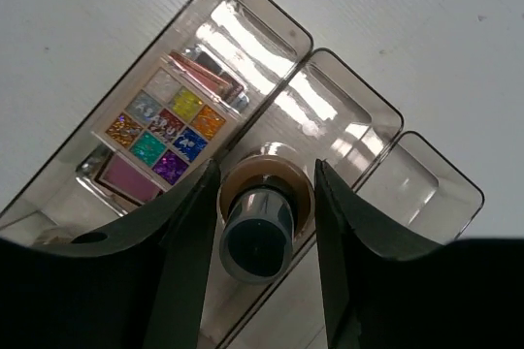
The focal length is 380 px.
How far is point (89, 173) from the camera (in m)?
0.273
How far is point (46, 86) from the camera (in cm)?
28.2
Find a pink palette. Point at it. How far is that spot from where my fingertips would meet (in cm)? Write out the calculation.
Where the fingertips would meet: at (267, 169), depth: about 14.9 cm
Pink palette: at (128, 178), depth: about 25.3 cm
Forward = object depth - fingertip depth = 25.3 - 14.9 = 10.4 cm
Right of the fingertips: about -9.7 cm
Down from the fingertips: about 1.8 cm
Total distance = sqrt(forward^2 + right^2 + down^2) = sqrt(10.4^2 + (-9.7)^2 + 1.8^2) = 14.3 cm
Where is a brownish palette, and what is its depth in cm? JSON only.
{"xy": [210, 76], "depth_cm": 25.5}
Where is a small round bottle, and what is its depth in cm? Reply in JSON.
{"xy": [257, 236], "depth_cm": 10.2}
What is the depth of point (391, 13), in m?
0.309
